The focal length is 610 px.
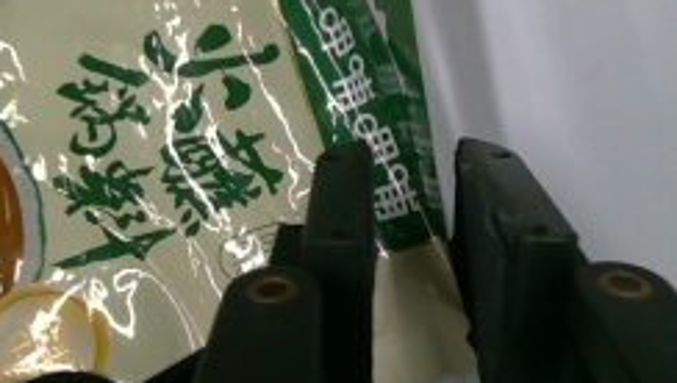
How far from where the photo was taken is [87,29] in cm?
14.6

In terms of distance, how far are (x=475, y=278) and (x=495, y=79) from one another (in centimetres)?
5.2

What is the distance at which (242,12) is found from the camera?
136mm

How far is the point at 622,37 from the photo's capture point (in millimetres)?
118

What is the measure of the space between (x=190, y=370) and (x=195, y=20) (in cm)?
9.4

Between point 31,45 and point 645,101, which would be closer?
point 645,101

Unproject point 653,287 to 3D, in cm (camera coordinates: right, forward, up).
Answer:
(3.5, 6.6, -1.1)

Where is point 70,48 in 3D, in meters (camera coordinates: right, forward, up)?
(-0.065, 0.146, 0.035)

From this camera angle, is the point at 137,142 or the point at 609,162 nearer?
the point at 609,162

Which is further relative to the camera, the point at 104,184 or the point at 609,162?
the point at 104,184

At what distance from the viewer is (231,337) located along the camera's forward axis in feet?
0.201

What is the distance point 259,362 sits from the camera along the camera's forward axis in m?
0.058

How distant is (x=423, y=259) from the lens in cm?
10.3

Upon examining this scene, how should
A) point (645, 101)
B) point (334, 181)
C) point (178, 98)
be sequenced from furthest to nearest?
1. point (178, 98)
2. point (645, 101)
3. point (334, 181)

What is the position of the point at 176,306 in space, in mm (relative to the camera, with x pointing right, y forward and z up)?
(-35, 135, -25)

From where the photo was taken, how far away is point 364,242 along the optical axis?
7.2 centimetres

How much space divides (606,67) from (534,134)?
0.78 inches

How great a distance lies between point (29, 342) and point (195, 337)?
41 mm

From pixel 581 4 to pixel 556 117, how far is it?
0.025 metres

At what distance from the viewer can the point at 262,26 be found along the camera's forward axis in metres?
0.135

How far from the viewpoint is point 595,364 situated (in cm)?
6.3

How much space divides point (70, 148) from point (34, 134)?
0.036 ft

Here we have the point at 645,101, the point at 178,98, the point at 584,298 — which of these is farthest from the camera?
the point at 178,98
